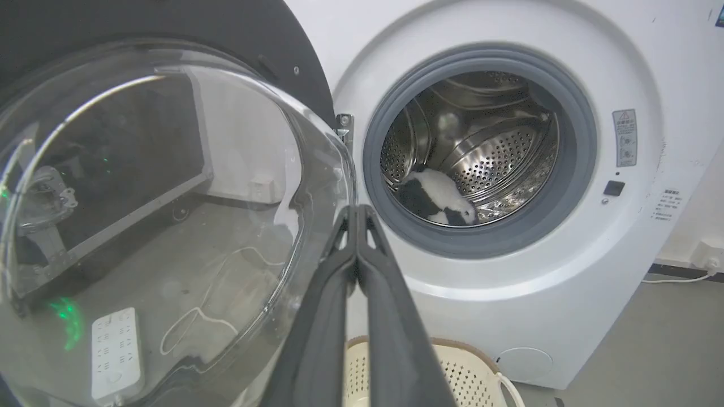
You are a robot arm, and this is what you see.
[request] At which pixel can you see the cream perforated basket, and how far away, in cm?
[reply] (469, 373), 51.3cm
[request] Find the steel drum. Give the pixel, then the depth in cm.
[reply] (486, 158), 74.0cm
[request] Point to a white washing machine, then give the depth in cm.
[reply] (508, 316), 50.1cm
[request] Quick one: how much further out is the black-and-white plush toy @ (435, 195) than the spot at pixel (533, 29)?
[reply] approx. 32.6cm
